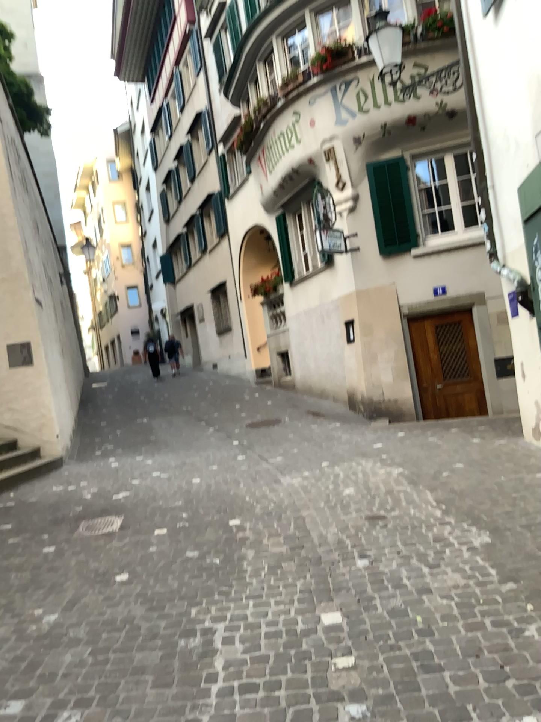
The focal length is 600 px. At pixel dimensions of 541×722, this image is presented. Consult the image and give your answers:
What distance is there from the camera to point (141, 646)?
2807mm

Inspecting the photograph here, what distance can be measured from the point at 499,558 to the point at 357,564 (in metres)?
0.78

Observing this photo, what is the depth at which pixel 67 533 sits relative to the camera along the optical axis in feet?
15.9

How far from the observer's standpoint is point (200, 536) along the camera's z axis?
14.6 feet

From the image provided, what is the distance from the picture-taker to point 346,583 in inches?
128

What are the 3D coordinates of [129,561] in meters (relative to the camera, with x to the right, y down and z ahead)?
(-0.93, 1.39, 4.01)

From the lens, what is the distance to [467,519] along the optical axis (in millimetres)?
4047

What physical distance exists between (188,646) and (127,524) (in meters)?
2.29

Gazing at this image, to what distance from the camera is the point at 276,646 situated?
2680 mm

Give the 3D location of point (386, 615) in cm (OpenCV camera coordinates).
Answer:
(55, 123, 283)

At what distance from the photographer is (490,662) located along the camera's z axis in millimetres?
2352

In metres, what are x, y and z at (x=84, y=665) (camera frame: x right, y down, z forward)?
(-0.82, 1.39, 2.67)

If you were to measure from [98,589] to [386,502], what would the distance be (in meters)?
2.29

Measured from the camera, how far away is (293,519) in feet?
15.4

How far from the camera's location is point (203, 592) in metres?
3.37
